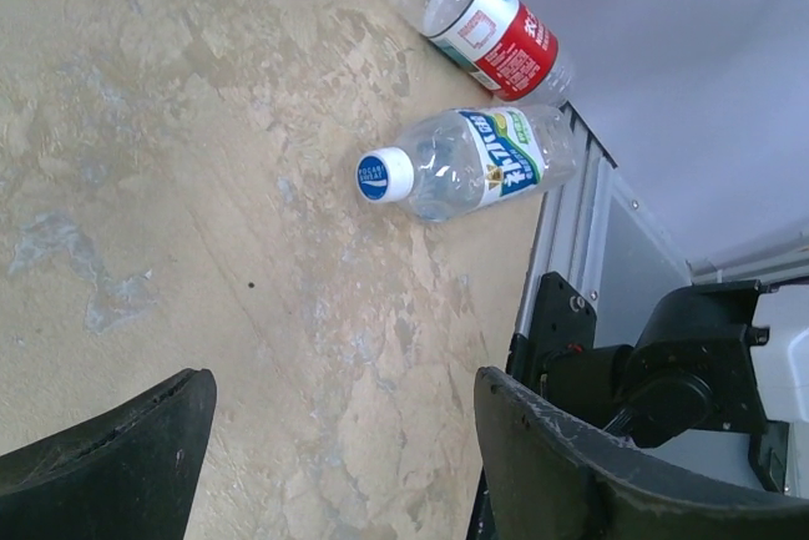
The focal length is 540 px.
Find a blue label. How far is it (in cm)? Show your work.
Location: (370, 167)
Edge pixels: (372, 156), (372, 198)
Size in the image = 198 - 156 = 42 px
Real size ~ 2.3 cm
Depth = focal length * real size / size in the image = 540 * 2.3 / 42 = 29.6 cm
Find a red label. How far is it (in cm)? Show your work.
Location: (517, 61)
Edge pixels: (499, 83), (544, 25)
Size in the image = sqrt((544 - 499)**2 + (83 - 25)**2) = 73 px
Real size ~ 5.3 cm
Depth = focal length * real size / size in the image = 540 * 5.3 / 73 = 39.2 cm
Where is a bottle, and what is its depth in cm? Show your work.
Location: (473, 157)
Edge pixels: (450, 109), (479, 207)
Size in the image = sqrt((479 - 450)**2 + (207 - 109)**2) = 102 px
Real size ~ 6.1 cm
Depth = focal length * real size / size in the image = 540 * 6.1 / 102 = 32.3 cm
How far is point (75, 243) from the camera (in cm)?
22.7
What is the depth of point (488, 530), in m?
0.34
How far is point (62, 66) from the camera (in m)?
0.24
